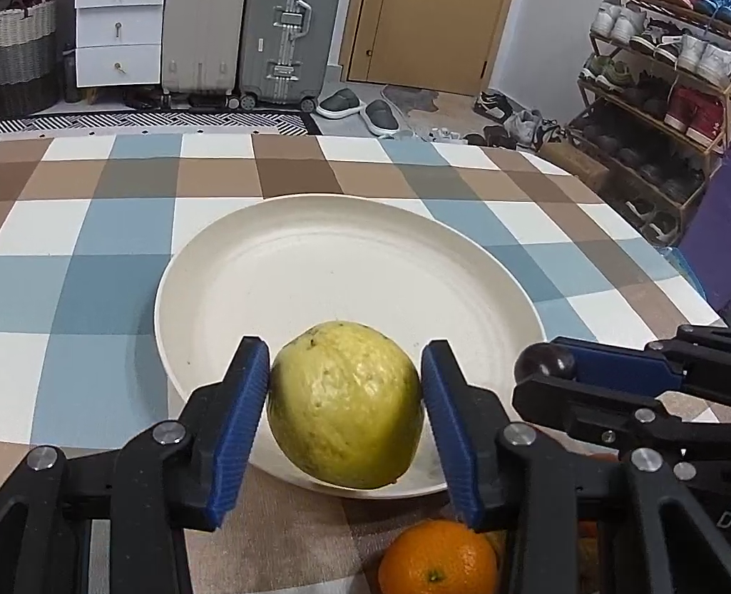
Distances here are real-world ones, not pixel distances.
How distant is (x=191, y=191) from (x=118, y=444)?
0.757 feet

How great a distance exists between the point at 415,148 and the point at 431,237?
0.22 m

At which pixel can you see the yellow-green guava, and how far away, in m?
(344, 406), 0.108 m

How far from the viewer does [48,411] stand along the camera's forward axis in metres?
0.17

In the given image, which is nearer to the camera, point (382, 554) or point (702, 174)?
point (382, 554)

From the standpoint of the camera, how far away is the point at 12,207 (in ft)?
0.89

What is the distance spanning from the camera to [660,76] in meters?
1.35

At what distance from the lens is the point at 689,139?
1.23 metres

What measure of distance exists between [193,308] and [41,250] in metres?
0.14

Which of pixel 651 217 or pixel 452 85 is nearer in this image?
pixel 651 217

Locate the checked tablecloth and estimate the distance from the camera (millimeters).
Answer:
(0, 288), 214 millimeters

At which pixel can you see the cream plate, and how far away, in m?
(342, 259), 0.304 m

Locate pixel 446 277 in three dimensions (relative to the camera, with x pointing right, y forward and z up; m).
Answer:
(0.058, 0.311, 0.014)

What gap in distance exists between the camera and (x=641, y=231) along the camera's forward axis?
59.36 inches

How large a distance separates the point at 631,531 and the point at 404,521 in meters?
0.14

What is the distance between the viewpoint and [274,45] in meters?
1.54

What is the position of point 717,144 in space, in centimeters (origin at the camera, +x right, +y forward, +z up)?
(132.4, 116.2, 50.1)

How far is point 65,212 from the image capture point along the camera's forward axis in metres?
0.28

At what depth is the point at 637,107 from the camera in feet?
4.66

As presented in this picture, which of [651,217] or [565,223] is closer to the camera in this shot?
[565,223]
